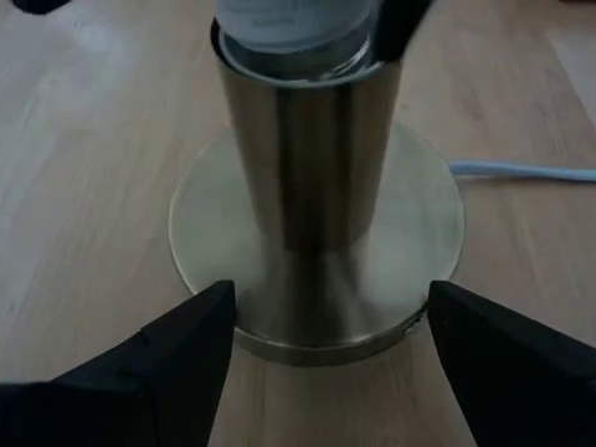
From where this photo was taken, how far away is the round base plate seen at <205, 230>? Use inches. 5.8 in
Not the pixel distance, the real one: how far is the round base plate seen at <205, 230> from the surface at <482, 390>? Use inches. 4.0 in
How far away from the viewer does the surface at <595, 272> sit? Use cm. 14.2 cm
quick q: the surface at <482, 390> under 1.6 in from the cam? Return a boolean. False
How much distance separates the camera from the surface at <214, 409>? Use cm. 8.8 cm
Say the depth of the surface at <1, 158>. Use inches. 7.1 in
